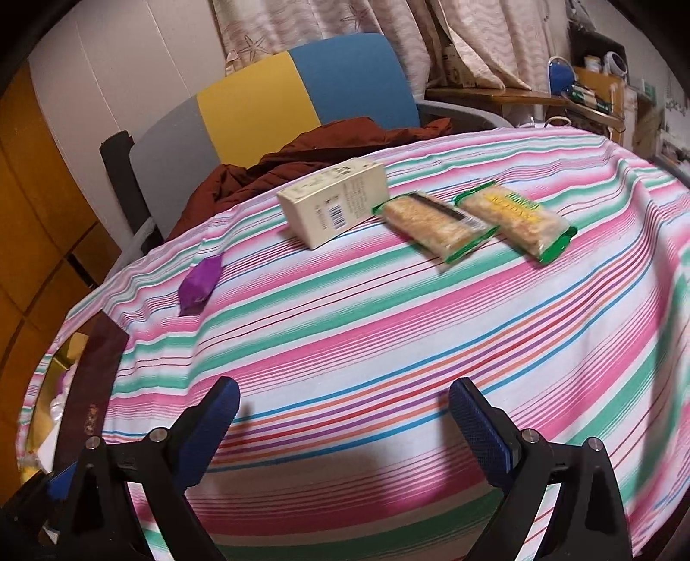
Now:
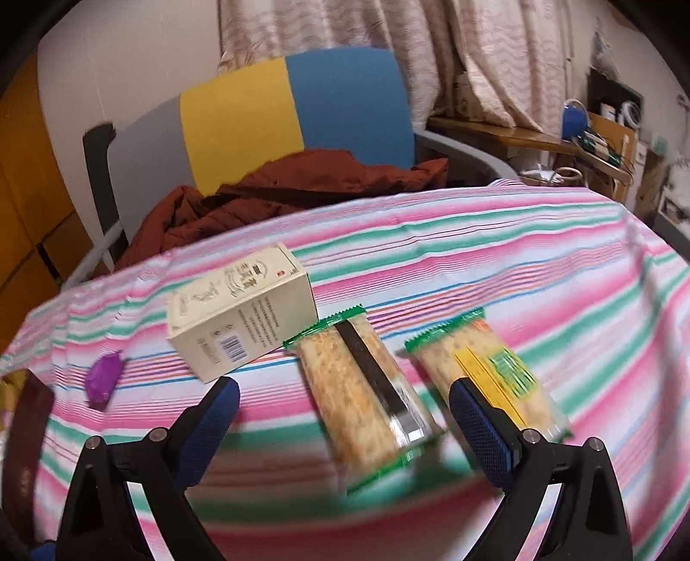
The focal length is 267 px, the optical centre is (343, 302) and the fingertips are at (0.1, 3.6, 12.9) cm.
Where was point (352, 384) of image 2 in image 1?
[429, 213]
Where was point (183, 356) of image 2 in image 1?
[299, 227]
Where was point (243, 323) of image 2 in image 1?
[344, 196]
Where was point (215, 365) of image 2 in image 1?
[324, 230]
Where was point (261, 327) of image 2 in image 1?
[356, 200]
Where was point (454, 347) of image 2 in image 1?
[483, 195]
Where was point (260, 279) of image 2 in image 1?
[352, 170]
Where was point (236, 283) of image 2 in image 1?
[335, 174]
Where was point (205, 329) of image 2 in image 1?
[321, 197]
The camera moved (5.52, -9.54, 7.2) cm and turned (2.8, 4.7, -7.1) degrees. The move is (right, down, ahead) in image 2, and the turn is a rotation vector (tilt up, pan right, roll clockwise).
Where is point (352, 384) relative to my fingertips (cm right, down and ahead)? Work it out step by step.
Same point in image 1: (429, 213)
Lens distortion: too large to triangulate
Depth by eye ≈ 13.3 cm
Right of the camera = (x - centre x) × depth / focal length = (352 - 343) × 13.3 / 267 = 0.4 cm
Down from the camera = (y - centre y) × depth / focal length = (384 - 302) × 13.3 / 267 = 4.1 cm
Offset = (right, down, depth) - fingertips = (0.4, 4.1, 13.3) - (0.1, 3.6, 12.9) = (0.3, 0.5, 0.4) cm
Between the fingers? yes
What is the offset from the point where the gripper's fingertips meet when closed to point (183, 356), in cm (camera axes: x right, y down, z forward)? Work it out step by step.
Same point in image 1: (299, 227)
Lens distortion: too large to triangulate
Depth by eye ≈ 14.0 cm
Right of the camera ≈ -9.8 cm
Down from the camera ≈ 3.3 cm
Offset = (right, down, depth) - fingertips = (-9.8, 3.3, 14.0) - (0.1, 3.6, 12.9) = (-9.9, -0.3, 1.1) cm
Between the fingers? no
